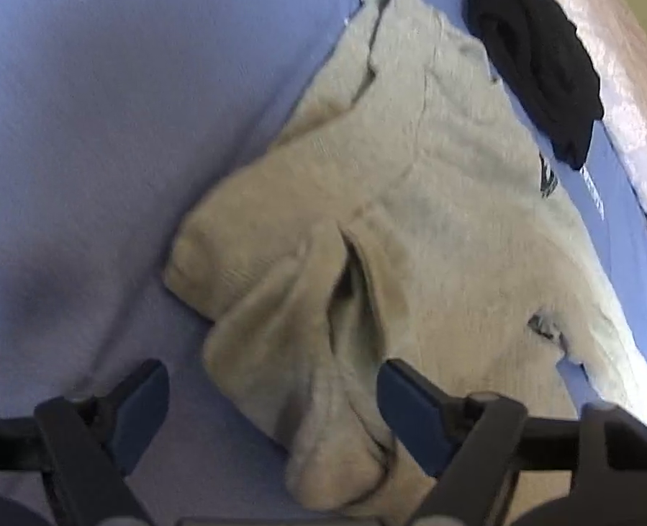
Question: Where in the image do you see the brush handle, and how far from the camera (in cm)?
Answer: No brush handle in view, so I can't say.

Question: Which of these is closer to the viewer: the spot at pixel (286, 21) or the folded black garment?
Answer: the spot at pixel (286, 21)

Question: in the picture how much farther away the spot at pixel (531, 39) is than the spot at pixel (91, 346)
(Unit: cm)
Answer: 36.2 centimeters

